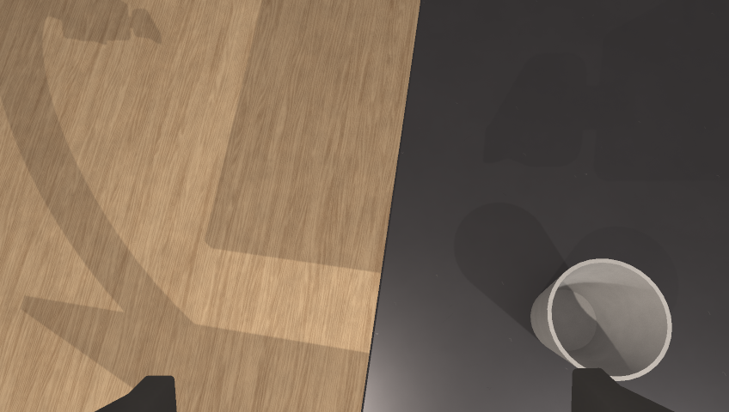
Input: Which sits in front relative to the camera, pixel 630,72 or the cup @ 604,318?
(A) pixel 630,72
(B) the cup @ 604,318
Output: (B)
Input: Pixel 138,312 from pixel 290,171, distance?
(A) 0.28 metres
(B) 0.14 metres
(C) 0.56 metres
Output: (C)
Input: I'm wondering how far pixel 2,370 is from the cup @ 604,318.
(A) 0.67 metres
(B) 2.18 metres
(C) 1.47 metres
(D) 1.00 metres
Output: (C)
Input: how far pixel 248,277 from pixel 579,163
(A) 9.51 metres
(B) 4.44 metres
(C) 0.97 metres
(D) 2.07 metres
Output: (C)
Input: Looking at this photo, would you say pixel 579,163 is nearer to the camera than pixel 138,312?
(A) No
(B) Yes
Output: (B)
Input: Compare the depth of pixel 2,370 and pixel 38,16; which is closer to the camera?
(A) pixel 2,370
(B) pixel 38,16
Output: (A)
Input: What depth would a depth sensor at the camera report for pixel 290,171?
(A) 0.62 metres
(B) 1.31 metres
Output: (B)
